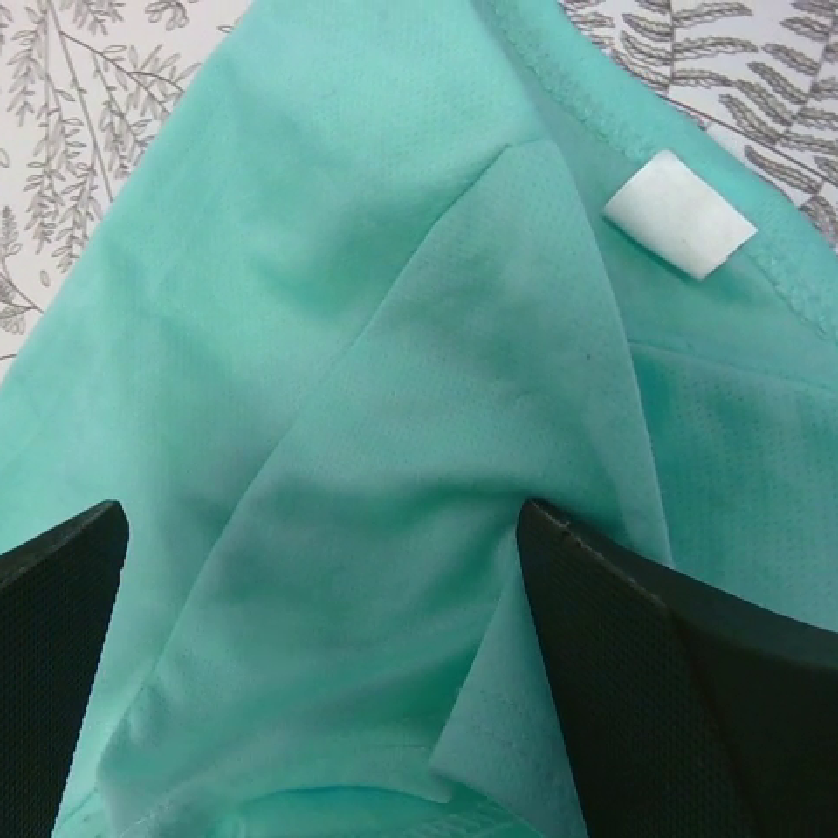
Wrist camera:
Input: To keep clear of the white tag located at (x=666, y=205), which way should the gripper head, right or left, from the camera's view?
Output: Left.
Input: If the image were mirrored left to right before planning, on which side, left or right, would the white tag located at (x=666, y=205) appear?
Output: Left.
